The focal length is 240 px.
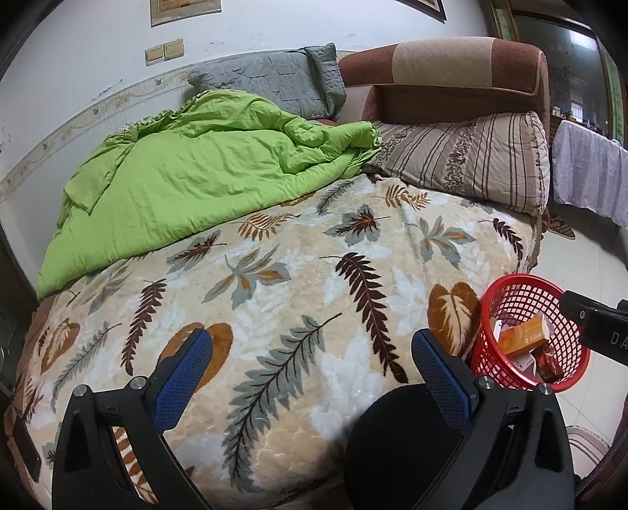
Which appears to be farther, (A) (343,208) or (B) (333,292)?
(A) (343,208)

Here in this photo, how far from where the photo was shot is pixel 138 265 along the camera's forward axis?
48.3 cm

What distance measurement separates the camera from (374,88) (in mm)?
843

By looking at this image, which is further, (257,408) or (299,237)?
(299,237)

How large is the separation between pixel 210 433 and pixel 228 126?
85.5cm

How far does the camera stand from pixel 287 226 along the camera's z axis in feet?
1.727

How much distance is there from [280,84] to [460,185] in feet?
2.600

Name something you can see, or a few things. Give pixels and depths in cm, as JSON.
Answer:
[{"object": "green quilt", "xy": [196, 176], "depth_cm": 61.2}, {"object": "leaf-patterned blanket", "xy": [274, 283], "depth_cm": 37.7}, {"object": "striped pillow", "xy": [471, 156], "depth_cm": 54.1}, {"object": "grey pillow", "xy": [271, 82], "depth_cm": 77.4}, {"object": "brown headboard", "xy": [451, 86], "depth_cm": 57.2}]

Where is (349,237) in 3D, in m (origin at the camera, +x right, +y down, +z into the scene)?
(0.069, -0.045, 0.456)

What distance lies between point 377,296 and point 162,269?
44.4 centimetres

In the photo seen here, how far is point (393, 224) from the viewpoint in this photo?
47.7 centimetres

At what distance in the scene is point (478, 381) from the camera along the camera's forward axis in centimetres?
6.5

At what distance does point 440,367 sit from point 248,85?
102.3 cm

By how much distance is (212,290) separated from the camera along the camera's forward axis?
38.3 cm

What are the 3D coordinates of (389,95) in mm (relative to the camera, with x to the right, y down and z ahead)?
(330, -718, 822)

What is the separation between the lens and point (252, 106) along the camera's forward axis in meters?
0.708

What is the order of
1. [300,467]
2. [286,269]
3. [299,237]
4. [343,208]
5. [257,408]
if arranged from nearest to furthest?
[300,467]
[257,408]
[286,269]
[299,237]
[343,208]

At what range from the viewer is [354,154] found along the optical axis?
2.541ft
